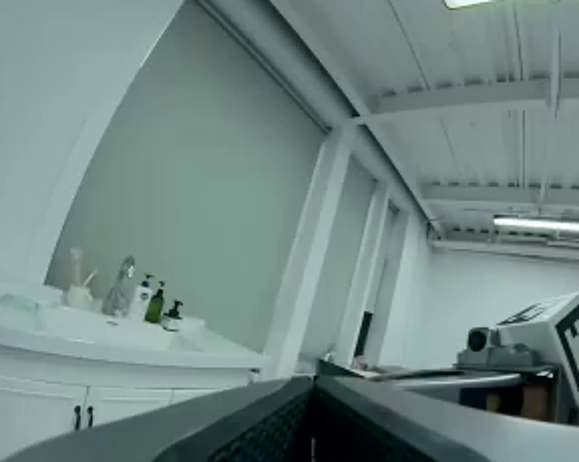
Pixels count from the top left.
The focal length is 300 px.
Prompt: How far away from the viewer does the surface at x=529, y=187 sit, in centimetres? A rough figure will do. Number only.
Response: 271

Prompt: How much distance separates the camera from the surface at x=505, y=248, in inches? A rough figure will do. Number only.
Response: 135

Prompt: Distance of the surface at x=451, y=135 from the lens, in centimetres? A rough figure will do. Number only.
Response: 246

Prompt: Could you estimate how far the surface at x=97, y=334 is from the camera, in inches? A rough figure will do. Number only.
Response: 36

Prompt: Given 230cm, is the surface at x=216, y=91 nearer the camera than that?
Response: Yes.

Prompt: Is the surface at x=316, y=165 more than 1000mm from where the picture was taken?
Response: Yes.

